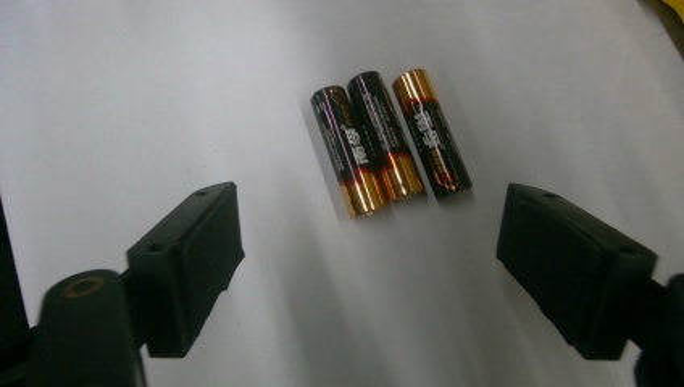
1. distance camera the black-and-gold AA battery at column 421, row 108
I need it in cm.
12.9
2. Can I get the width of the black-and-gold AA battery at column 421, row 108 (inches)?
0.5
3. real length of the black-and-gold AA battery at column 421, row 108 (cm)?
4.8
